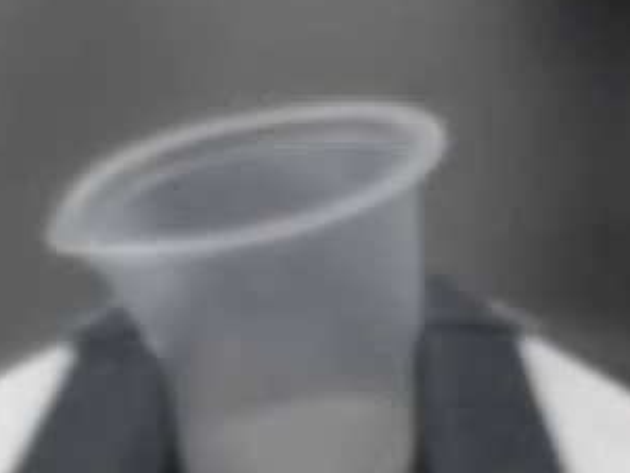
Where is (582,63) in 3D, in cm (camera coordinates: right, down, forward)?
(8.7, -5.6, 43.9)

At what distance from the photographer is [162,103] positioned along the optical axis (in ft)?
1.447

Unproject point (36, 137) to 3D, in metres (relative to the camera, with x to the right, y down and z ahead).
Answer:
(-0.090, -0.032, 0.432)

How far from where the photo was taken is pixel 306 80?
445 mm

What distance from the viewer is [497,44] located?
1.478ft

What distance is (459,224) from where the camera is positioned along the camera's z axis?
1.242 feet

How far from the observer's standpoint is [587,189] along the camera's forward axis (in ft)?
1.271

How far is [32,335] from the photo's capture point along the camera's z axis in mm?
357

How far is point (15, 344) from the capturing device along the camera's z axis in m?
0.355

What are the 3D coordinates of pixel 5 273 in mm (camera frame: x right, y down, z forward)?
(-89, 10, 380)

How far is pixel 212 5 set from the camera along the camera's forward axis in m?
0.488

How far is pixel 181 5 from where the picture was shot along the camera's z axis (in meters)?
0.490
